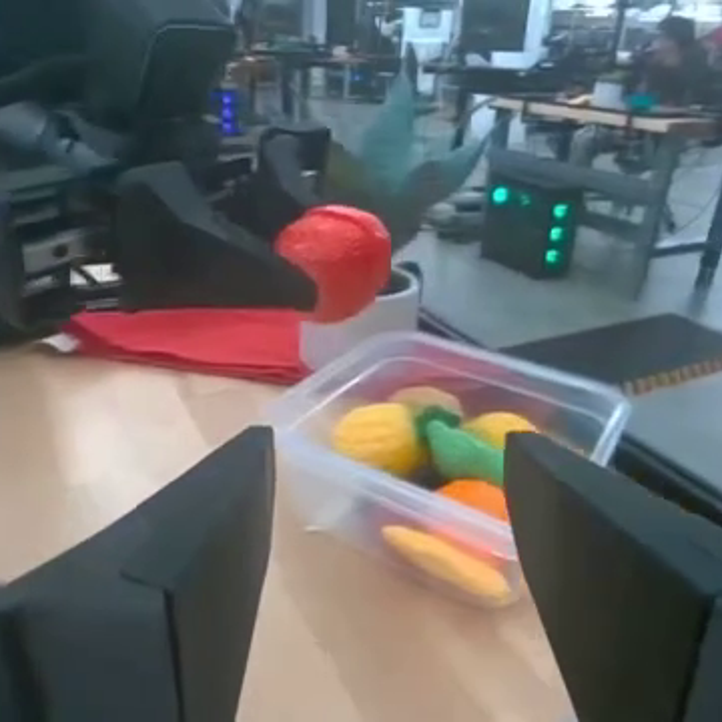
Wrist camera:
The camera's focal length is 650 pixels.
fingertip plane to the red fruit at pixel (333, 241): 145 mm
